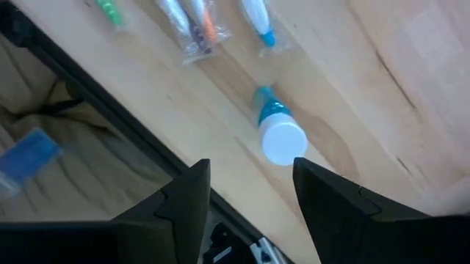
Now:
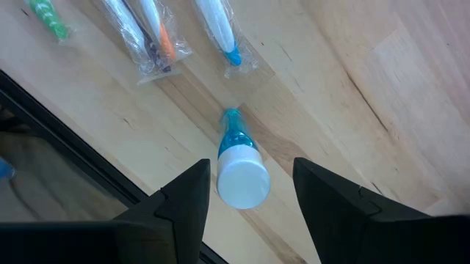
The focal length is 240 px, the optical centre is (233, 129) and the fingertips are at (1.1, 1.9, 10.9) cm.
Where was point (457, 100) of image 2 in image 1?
out of view
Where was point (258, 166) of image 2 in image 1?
[296, 128]
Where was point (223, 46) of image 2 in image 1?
[259, 28]
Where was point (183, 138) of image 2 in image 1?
[220, 114]
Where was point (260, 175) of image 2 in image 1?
[298, 134]
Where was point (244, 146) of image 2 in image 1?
[281, 114]
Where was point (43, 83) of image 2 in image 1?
[101, 66]
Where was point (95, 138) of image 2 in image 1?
[142, 113]
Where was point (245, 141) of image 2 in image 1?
[282, 110]
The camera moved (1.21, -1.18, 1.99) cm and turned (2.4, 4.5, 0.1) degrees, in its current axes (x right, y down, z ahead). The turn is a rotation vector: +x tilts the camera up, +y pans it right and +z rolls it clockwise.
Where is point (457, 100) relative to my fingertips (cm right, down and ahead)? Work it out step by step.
Same point in image 1: out of view, so can't triangulate
Estimated depth ≈ 20.4 cm
Right of the camera ≈ 19.3 cm
Down from the camera ≈ -2.5 cm
From the fingertips = (right, down, depth) − fingertips = (19.3, -2.5, 20.4) − (1.1, 1.9, 10.9) = (18.2, -4.4, 9.5) cm
Between the fingers? no
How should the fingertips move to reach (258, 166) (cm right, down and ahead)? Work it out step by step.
Same point in image 1: (296, 128)
Lens distortion: small
With the camera's turn undone = (296, 128) rotated by (-2.4, -4.5, -0.1) degrees = (276, 138)
Shift in y = 138 − 166 = -28 px
Pixels from centre = 138 − 129 = 9 px
Depth = (focal length × move down − pixels from centre × move ahead) / shift = (240 × (-1.18) − 9 × 1.99) / (-28) = (-283.2 − 17.91) / (-28) = -301.11 / (-28) = 10.8 cm
Right of the camera = (x − centre x) × depth / focal length = (258 − 233) × 10.8 / 240 = 1.1 cm
Down from the camera = (y − centre y) × depth / focal length = (166 − 129) × 10.8 / 240 = 1.7 cm
From the fingertips = (right, down, depth) − fingertips = (1.1, 1.7, 10.8) − (1.1, 1.9, 10.9) = (0.0, -0.2, -0.1) cm
Between the fingers? yes
